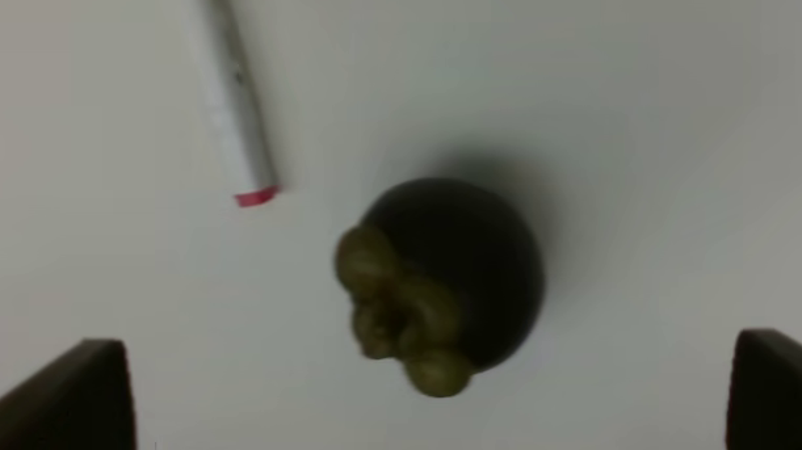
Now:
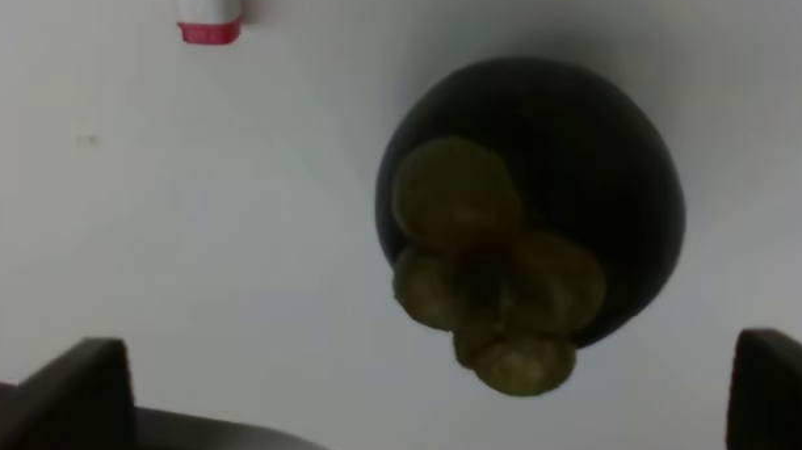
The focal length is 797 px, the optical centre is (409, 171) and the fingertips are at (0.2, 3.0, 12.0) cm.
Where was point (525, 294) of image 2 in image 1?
[416, 318]
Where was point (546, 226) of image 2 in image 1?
[424, 269]
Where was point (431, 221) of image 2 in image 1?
[348, 276]
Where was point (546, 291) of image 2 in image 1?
[419, 310]
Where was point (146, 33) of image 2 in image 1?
[221, 208]
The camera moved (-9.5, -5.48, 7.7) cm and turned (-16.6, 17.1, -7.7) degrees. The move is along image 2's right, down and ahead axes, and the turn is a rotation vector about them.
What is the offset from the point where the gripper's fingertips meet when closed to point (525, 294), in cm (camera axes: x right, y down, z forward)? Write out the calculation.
Same point in image 1: (416, 318)
Lens distortion: small
Without the rotation = (416, 318) rotated by (16.6, -17.1, 7.7) degrees = (167, 68)
Parallax in x = 167 - 525 = -358 px
Pixels from centre = 167 - 409 = -242 px
Depth = (focal length * move right - pixels from centre * move ahead) / parallax = (797 * (-9.5) - (-242) * 7.7) / (-358) = (-7571.5 - (-1863.4)) / (-358) = -5708.1 / (-358) = 15.9 cm
Right of the camera = (x - centre x) * depth / focal length = (525 - 409) * 15.9 / 797 = 2.3 cm
Down from the camera = (y - centre y) * depth / focal length = (294 - 171) * 15.9 / 797 = 2.5 cm
Offset = (right, down, depth) - fingertips = (2.3, 2.5, 15.9) - (0.2, 3.0, 12.0) = (2.1, -0.5, 3.9) cm
Between the fingers? no
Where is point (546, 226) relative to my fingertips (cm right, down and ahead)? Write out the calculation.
Same point in image 1: (424, 269)
Lens distortion: small
Without the rotation = (424, 269) rotated by (16.6, -17.1, 7.7) degrees = (180, 19)
Parallax in x = 180 - 546 = -366 px
Pixels from centre = 180 - 409 = -229 px
Depth = (focal length * move right - pixels from centre * move ahead) / parallax = (797 * (-9.5) - (-229) * 7.7) / (-366) = (-7571.5 - (-1763.3)) / (-366) = -5808.2 / (-366) = 15.9 cm
Right of the camera = (x - centre x) * depth / focal length = (546 - 409) * 15.9 / 797 = 2.7 cm
Down from the camera = (y - centre y) * depth / focal length = (226 - 171) * 15.9 / 797 = 1.1 cm
Offset = (right, down, depth) - fingertips = (2.7, 1.1, 15.9) - (0.2, 3.0, 12.0) = (2.5, -1.9, 3.9) cm
Between the fingers? no
